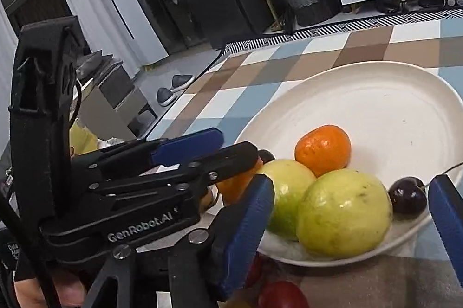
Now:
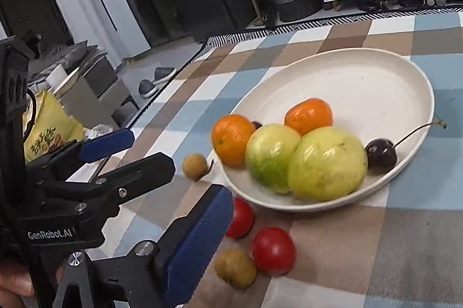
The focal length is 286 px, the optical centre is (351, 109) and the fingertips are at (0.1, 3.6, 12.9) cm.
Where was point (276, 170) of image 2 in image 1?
[283, 217]
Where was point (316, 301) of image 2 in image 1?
out of view
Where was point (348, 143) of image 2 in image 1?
[368, 191]
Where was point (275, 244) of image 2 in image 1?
[285, 299]
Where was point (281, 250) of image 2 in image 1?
[292, 306]
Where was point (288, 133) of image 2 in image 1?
[298, 171]
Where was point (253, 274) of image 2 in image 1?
out of view
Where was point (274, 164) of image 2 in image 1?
[281, 211]
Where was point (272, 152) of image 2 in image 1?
[278, 196]
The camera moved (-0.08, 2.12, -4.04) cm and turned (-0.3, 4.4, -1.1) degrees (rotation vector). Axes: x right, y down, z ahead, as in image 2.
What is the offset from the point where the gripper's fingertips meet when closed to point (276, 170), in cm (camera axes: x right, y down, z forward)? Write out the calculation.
Match in image 1: (283, 217)
Lens distortion: too large to triangulate
Estimated depth: about 20.7 cm
Right of the camera: about -5.7 cm
Down from the camera: about 4.5 cm
Offset = (right, down, depth) - fingertips = (-5.7, 4.5, 20.7) - (0.1, 3.6, 12.9) = (-5.8, 0.9, 7.8) cm
Between the fingers? no
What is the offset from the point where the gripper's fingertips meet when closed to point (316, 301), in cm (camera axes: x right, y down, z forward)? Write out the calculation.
Match in image 1: out of view, so can't triangulate
Estimated depth: about 15.8 cm
Right of the camera: about -2.3 cm
Down from the camera: about 12.8 cm
Offset = (right, down, depth) - fingertips = (-2.3, 12.8, 15.8) - (0.1, 3.6, 12.9) = (-2.4, 9.2, 2.9) cm
Between the fingers? no
